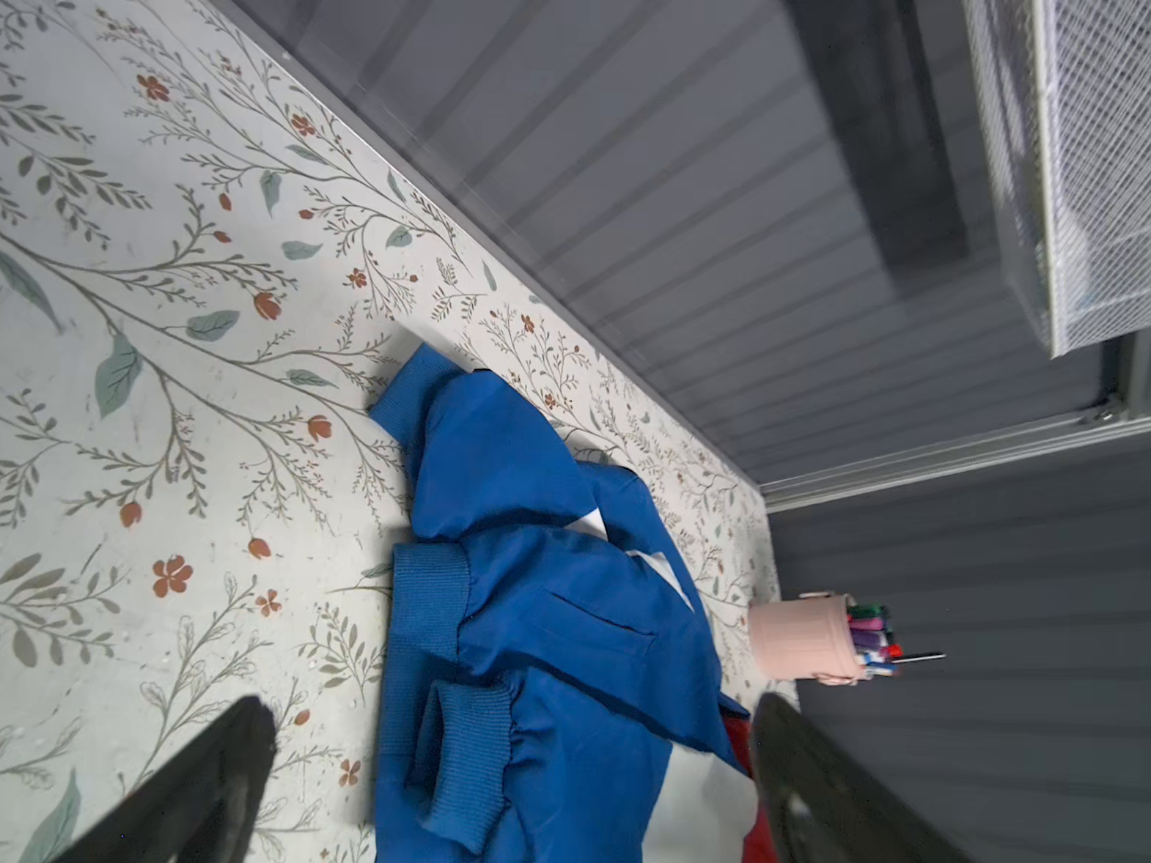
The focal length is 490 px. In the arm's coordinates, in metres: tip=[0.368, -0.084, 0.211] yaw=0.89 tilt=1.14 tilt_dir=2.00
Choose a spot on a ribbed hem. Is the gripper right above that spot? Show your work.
Ribbed hem: pixel (465, 730)
Spot straight below the gripper: (200, 717)
Error right in the image ≈ 0.108 m
Error up in the image ≈ -0.006 m
Image right, in the arm's axes = (cos(yaw), sin(yaw)) = (cos(0.89), sin(0.89)) = (0.629, 0.777)
Image up, in the arm's axes = (-sin(yaw), cos(yaw)) = (-0.777, 0.629)
Move = error right · image right + error up · image up = 0.108 · (0.629, 0.777) + (-0.006) · (-0.777, 0.629) = (0.073, 0.080) m
Goal = tip + move = (0.368, -0.084) + (0.073, 0.080) = (0.441, -0.004) m
Distance to move = √(0.073² + 0.080²) = 0.108 m
Lined up (within 0.02 m)? 0.108 ≥ 0.02, so no
